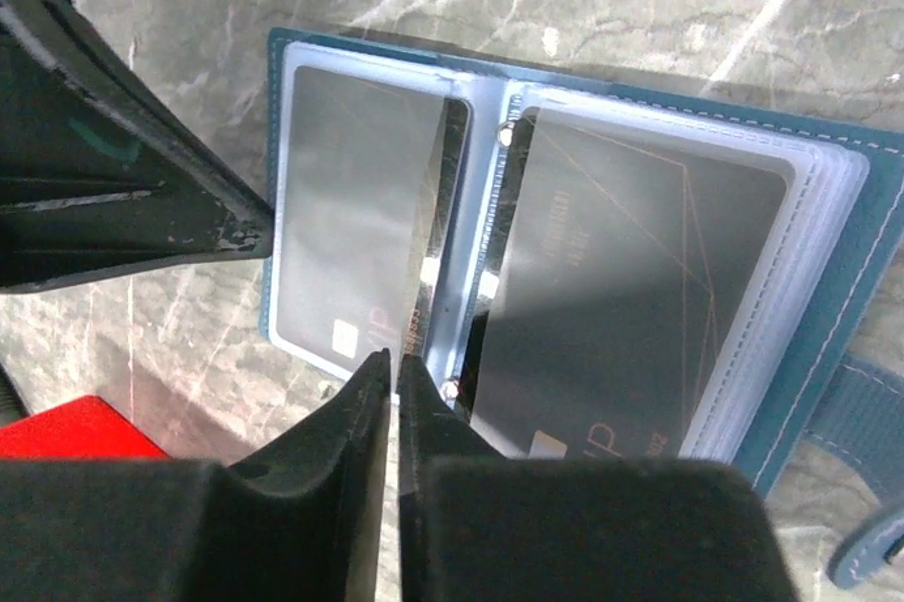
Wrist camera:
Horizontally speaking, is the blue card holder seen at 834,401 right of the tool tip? Yes.
